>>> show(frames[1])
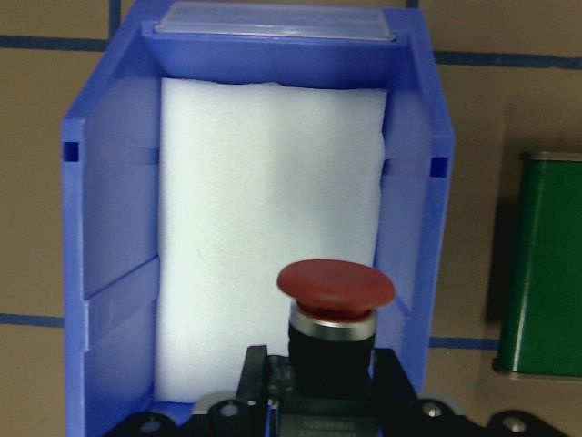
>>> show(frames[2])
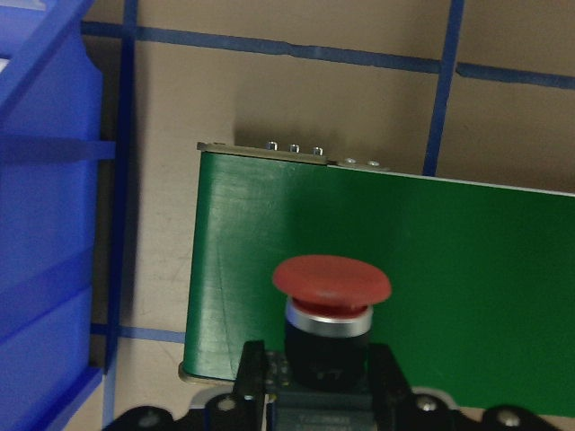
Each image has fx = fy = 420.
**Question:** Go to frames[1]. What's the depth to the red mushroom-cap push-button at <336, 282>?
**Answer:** About 0.150 m.

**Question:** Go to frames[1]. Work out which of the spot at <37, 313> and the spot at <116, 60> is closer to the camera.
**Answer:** The spot at <116, 60>.

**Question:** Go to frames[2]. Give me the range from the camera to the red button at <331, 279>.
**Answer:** About 0.145 m.

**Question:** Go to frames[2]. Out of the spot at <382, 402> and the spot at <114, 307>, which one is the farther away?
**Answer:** The spot at <114, 307>.

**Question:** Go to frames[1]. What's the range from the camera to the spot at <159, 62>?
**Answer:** About 0.303 m.

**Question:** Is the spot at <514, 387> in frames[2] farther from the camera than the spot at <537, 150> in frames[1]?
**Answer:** Nope.

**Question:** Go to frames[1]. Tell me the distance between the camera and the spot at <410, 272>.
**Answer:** About 0.237 m.

